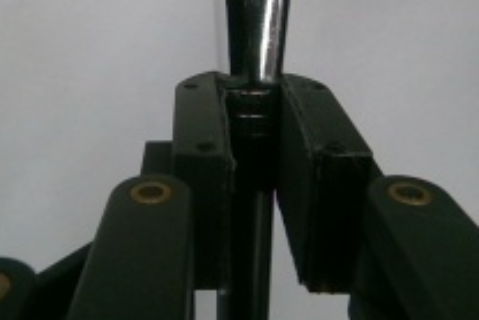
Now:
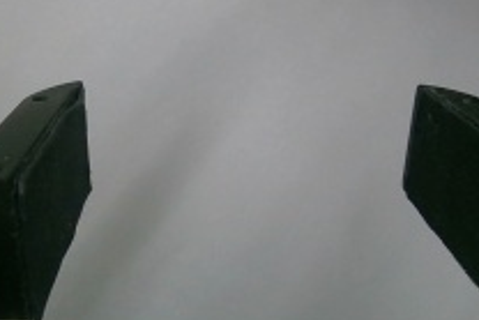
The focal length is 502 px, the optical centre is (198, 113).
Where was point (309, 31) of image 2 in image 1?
hidden
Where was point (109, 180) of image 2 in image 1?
hidden
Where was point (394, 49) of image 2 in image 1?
[405, 146]
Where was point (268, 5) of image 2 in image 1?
hidden
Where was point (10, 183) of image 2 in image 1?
on the gripper
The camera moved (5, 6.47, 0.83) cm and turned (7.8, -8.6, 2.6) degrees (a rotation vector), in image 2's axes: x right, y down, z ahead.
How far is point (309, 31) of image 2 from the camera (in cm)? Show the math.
Same point in image 1: hidden, so can't triangulate
Estimated depth ~ 19.3 cm
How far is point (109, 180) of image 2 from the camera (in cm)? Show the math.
Same point in image 1: hidden, so can't triangulate
Estimated depth ~ 15.9 cm
